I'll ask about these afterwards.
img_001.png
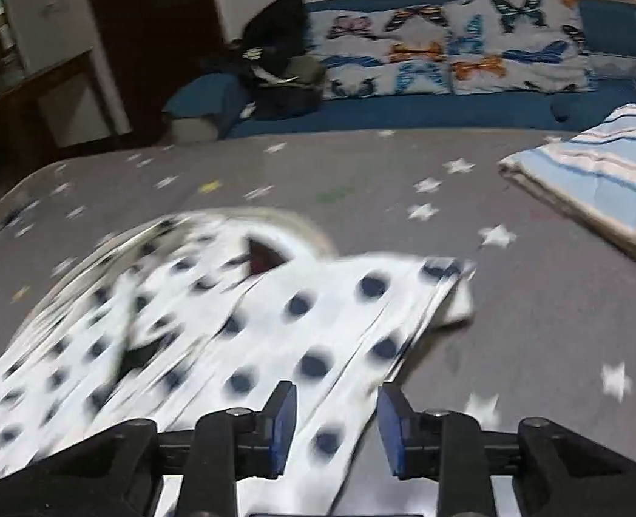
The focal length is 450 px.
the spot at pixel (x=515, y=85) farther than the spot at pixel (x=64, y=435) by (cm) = 125.9
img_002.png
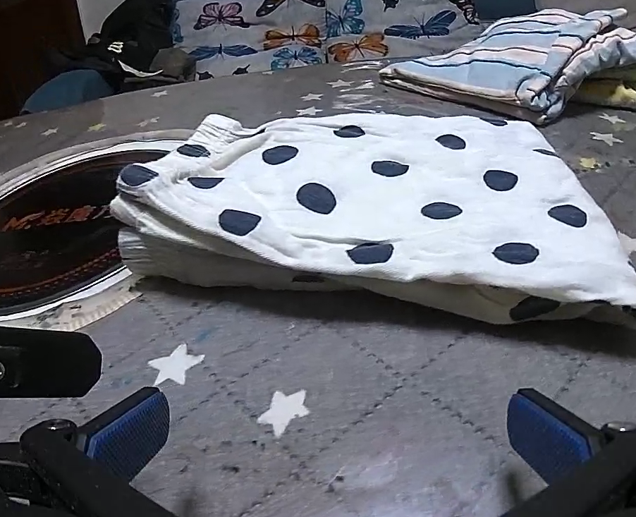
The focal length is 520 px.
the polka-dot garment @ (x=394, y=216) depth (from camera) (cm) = 25.7
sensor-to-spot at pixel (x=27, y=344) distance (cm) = 12.2
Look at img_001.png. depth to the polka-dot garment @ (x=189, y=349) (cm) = 29.7
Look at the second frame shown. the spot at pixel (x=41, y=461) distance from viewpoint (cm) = 7.4
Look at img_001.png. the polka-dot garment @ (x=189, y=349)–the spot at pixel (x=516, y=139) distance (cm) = 41.3
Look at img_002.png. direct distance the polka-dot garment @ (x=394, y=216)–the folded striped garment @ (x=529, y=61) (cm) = 26.8
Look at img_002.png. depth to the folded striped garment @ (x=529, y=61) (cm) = 41.7
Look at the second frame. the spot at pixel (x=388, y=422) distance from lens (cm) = 18.7
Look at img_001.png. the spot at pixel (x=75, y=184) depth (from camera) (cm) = 65.8
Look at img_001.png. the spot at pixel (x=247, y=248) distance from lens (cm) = 39.6
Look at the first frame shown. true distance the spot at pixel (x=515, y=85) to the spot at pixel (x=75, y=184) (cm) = 151.8
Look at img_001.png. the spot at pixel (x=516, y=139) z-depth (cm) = 47.3
